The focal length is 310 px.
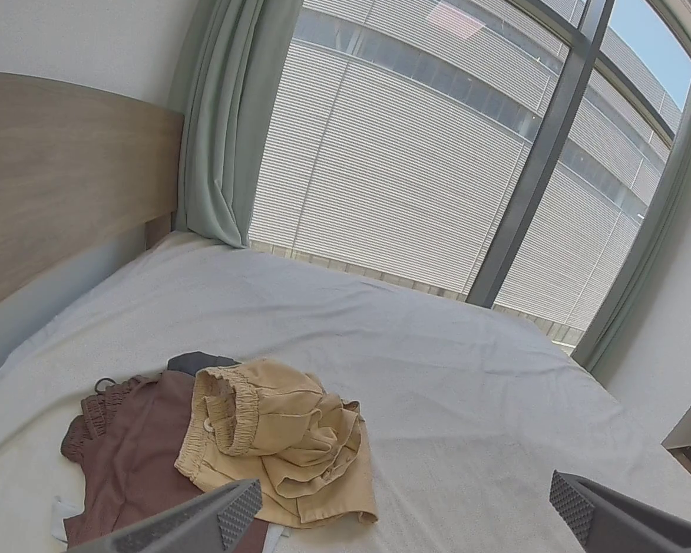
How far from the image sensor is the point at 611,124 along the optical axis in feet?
4.367

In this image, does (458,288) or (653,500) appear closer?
(653,500)

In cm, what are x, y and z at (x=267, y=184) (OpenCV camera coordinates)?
(-34.8, -41.0, 135.8)

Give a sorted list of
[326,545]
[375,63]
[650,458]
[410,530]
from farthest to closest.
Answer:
[375,63], [650,458], [410,530], [326,545]

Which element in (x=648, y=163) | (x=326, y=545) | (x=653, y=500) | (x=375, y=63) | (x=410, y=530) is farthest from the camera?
(x=648, y=163)

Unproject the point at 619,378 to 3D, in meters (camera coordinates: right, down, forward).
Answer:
(1.845, 0.635, 1.465)

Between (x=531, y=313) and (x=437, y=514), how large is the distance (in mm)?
1659

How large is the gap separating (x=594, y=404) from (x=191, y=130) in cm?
185.6

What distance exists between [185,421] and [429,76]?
158.2cm

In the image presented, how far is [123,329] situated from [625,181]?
2.501 meters

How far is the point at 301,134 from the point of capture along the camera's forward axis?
4.309 ft

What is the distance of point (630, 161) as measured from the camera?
4.579 feet

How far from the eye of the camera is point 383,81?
128.4cm

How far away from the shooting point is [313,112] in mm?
1288

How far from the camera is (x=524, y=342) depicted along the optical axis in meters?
1.243

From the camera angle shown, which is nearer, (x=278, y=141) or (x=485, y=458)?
(x=485, y=458)

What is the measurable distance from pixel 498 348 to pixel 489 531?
828 millimetres

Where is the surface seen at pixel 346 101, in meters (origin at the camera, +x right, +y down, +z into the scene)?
(-0.018, -0.775, 1.293)

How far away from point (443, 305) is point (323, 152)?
891 millimetres

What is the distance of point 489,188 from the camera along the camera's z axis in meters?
1.518

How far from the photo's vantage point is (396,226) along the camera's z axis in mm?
1521

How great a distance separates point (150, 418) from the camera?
0.365 metres

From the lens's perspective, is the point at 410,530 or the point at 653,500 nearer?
the point at 410,530
